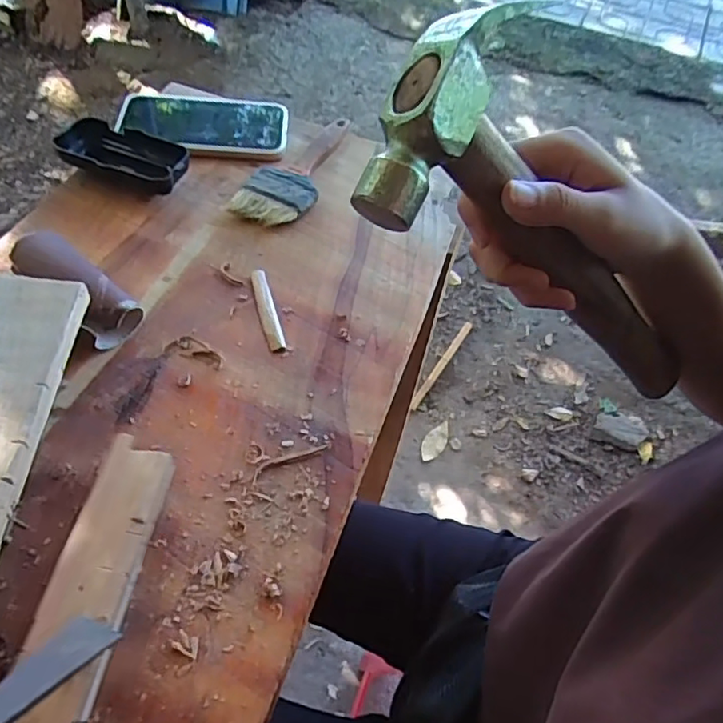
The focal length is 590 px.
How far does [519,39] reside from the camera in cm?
204.5

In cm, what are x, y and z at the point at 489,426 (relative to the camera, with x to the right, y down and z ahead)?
(31.1, 15.8, 142.3)

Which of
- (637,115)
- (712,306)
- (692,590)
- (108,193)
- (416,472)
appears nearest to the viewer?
(692,590)

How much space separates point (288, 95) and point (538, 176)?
1.815 meters

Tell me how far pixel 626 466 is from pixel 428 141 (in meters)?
1.321

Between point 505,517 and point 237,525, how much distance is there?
1072mm

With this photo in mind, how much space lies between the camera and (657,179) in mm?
1807

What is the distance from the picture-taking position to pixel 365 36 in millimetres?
2053

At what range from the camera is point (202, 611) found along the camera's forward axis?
31.6 centimetres

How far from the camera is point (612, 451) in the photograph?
137.9 centimetres

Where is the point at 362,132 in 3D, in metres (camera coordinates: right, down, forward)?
(0.004, -0.728, 1.869)

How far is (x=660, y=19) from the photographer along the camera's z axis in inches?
86.36

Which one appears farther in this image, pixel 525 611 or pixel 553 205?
pixel 525 611

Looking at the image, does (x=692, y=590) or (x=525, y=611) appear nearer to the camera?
(x=692, y=590)

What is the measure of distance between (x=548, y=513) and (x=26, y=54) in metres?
2.135

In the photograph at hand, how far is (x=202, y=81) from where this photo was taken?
198.0 cm

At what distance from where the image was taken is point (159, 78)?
1.941m

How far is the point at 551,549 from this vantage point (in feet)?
1.214

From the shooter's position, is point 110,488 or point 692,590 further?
point 110,488

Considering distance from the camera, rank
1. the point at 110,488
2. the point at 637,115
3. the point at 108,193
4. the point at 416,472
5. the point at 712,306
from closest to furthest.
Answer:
the point at 110,488, the point at 712,306, the point at 108,193, the point at 416,472, the point at 637,115

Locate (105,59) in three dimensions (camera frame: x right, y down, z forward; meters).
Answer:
(-0.885, -1.042, 2.029)

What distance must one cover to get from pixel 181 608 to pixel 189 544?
0.113 ft

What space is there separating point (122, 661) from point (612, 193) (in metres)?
0.338
